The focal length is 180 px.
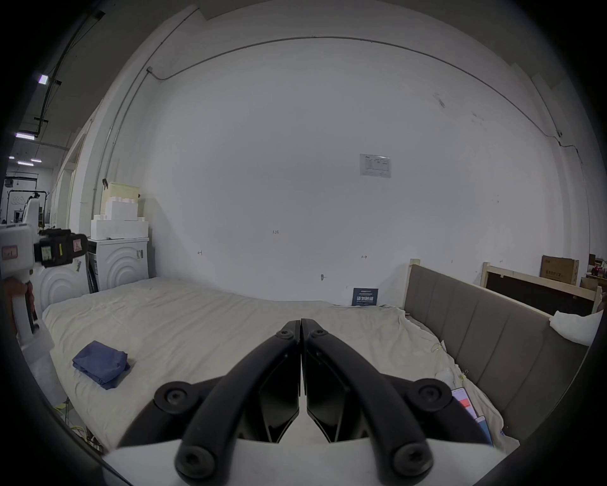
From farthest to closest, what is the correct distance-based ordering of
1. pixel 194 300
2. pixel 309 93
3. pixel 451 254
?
pixel 309 93
pixel 451 254
pixel 194 300

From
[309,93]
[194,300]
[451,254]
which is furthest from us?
[309,93]

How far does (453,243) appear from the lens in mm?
1056

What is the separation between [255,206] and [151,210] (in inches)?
47.42

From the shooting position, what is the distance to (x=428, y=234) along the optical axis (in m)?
1.084

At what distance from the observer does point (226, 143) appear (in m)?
1.229

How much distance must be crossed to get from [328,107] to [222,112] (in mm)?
929

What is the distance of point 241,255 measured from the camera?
124.9 cm

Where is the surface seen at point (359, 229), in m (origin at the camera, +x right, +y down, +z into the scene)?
(0.368, -0.090, 1.149)

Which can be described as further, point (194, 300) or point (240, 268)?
point (240, 268)

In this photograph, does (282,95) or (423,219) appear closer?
(423,219)

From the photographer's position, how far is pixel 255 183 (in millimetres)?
1216

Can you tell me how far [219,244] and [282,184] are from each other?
0.648 m

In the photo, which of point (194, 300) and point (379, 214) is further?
point (379, 214)

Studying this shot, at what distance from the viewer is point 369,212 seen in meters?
1.136

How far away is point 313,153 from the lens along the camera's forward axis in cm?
115.9

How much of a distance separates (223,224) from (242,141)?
0.665m

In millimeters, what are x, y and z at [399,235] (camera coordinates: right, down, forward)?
(654, -54, 1115)

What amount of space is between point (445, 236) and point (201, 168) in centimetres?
200.5

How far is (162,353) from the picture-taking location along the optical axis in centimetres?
43.4

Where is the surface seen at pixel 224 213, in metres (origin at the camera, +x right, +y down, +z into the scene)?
(-0.597, -0.226, 1.254)

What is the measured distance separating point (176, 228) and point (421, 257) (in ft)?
6.476

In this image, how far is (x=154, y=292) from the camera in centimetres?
91.5
